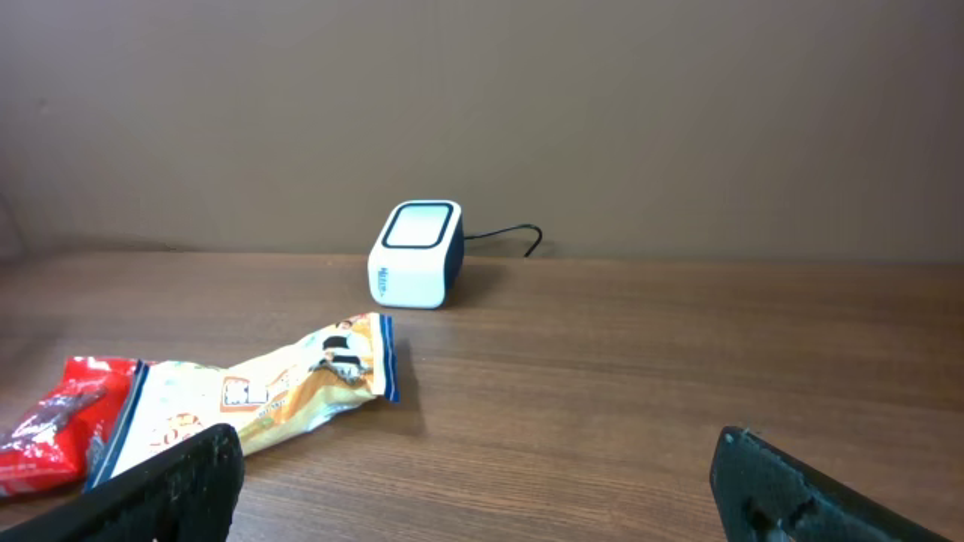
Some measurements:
What forward advance puts the fingertips level with the packet at (x=279, y=393)? Tell me briefly. -> About 215 millimetres, forward only.
Figure out whether the packet at (x=279, y=393) lies left or right of the hand. Tell me briefly. -> I'm going with left.
